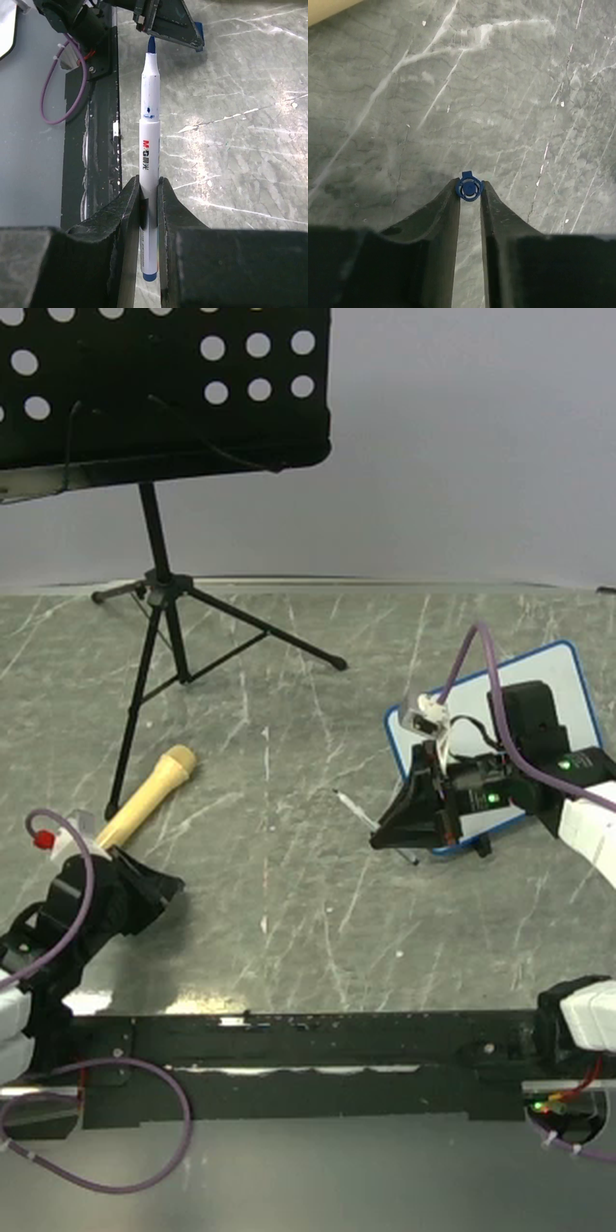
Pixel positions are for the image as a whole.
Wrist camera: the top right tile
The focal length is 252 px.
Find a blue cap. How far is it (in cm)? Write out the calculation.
Pixel: (468, 187)
Edges: (463, 199), (474, 177)
Size in the image = √((474 − 463)² + (199 − 177)²) = 25 px
True size ≈ 1.3 cm
Distance = focal length × true size / size in the image = 252 × 1.3 / 25 = 13.1 cm
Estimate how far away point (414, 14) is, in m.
0.14
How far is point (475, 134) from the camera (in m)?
0.18
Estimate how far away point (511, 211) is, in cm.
9.5
